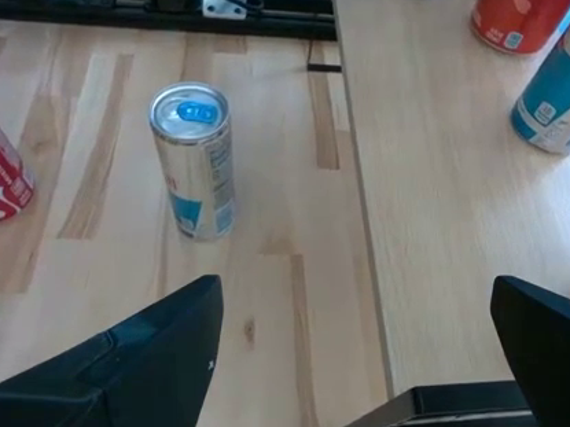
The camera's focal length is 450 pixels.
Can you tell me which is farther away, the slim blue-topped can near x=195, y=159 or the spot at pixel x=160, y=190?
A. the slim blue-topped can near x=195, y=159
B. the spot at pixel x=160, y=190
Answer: B. the spot at pixel x=160, y=190
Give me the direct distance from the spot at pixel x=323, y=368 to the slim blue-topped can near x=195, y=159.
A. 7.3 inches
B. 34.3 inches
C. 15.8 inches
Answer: A. 7.3 inches
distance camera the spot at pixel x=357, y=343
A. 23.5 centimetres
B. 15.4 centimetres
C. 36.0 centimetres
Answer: C. 36.0 centimetres
